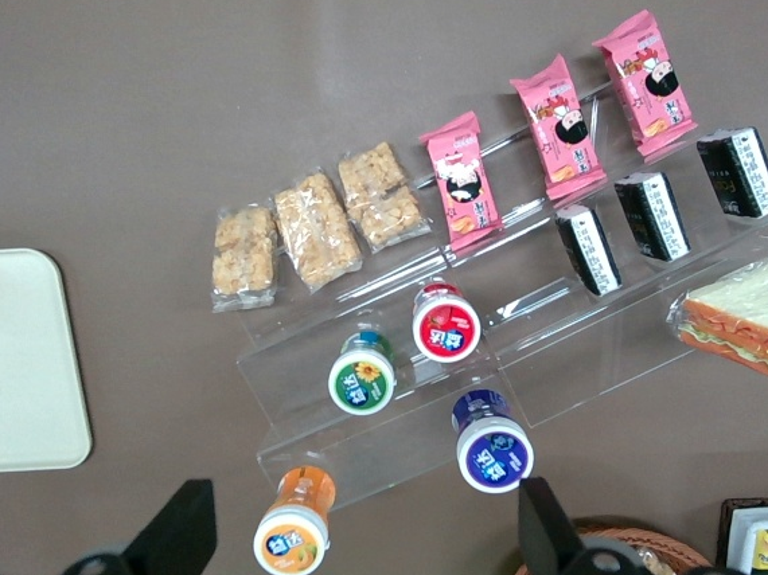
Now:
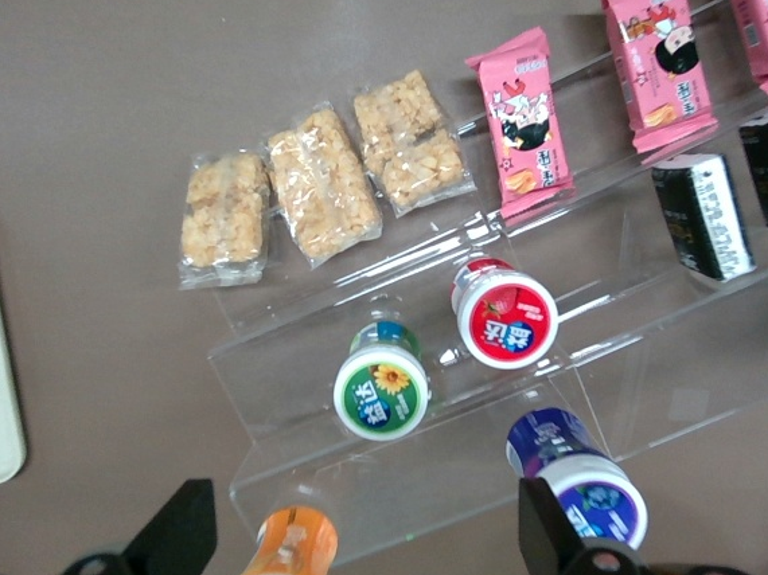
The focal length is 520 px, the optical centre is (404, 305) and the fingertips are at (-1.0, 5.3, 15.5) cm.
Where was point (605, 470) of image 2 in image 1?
[506, 426]
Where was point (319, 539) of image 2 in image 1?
[322, 487]
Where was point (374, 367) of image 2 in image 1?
[355, 364]
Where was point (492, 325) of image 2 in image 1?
[435, 333]
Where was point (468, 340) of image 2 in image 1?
[419, 343]
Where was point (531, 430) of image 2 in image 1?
[466, 404]
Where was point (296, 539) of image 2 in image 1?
[306, 485]
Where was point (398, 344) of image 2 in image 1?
[374, 347]
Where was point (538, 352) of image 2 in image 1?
[467, 350]
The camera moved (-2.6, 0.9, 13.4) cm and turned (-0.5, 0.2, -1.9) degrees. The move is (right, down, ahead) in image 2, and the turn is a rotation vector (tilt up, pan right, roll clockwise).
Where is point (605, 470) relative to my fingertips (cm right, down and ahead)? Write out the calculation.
Same point in image 1: (506, 426)
Lens distortion: small
With the camera's turn undone = (506, 426) rotated by (0.5, -0.2, 1.9) degrees = (500, 424)
Shift in x = 500 − 605 = -105 px
Pixels from centre = 500 − 404 = 96 px
Depth = (focal length × move right − pixels from centre × move ahead) ÷ shift = (520 × (-2.6) − 96 × 13.4) ÷ (-105) = (-1352 − 1286.4) ÷ (-105) = -2638.4 ÷ (-105) = 25.1 cm
Right of the camera ≈ 9.8 cm
Down from the camera ≈ 8.1 cm
Offset = (right, down, depth) − fingertips = (9.8, 8.1, 25.1) − (-1.0, 5.3, 15.5) = (10.8, 2.8, 9.6) cm
Between the fingers? no
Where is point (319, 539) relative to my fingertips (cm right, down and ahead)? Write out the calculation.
Same point in image 1: (322, 487)
Lens distortion: small
With the camera's turn undone = (322, 487) rotated by (0.5, -0.2, 1.9) degrees = (314, 479)
Shift in y = 479 − 539 = -60 px
Pixels from centre = 479 − 305 = 174 px
Depth = (focal length × move down − pixels from centre × move ahead) ÷ shift = (520 × 0.9 − 174 × 13.4) ÷ (-60) = (468 − 2331.6) ÷ (-60) = -1863.6 ÷ (-60) = 31.1 cm
Right of the camera ≈ -5.1 cm
Down from the camera ≈ 14.1 cm
Offset = (right, down, depth) − fingertips = (-5.1, 14.1, 31.1) − (-1.0, 5.3, 15.5) = (-4.1, 8.8, 15.6) cm
Between the fingers? no
